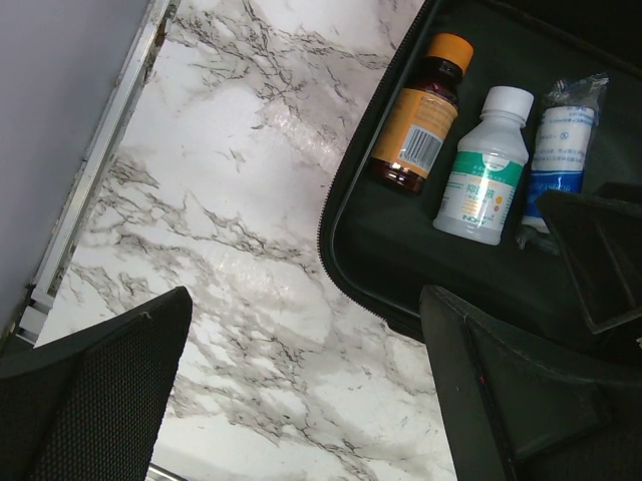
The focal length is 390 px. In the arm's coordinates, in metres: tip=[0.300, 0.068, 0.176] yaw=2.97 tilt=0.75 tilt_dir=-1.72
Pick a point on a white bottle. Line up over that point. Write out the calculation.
White bottle: at (492, 159)
Going straight down, the gripper lands at: (318, 242)
Gap right in the picture ≈ 0.112 m
Gap up in the picture ≈ 0.059 m
Picture right, in the arm's axes = (cos(yaw), sin(yaw)) = (cos(2.97), sin(2.97)) = (-0.985, 0.171)
Picture up, in the arm's axes = (-sin(yaw), cos(yaw)) = (-0.171, -0.985)
Move = gap right × picture right + gap up × picture up = 0.112 × (-0.985, 0.171) + 0.059 × (-0.171, -0.985) = (-0.120, -0.039) m
Target = tip + move = (0.300, 0.068) + (-0.120, -0.039) = (0.180, 0.029) m
Distance to move = √((-0.120)² + (-0.039)²) = 0.126 m
Lined up before moving (within 0.02 m)? 0.126 ≥ 0.02, so no
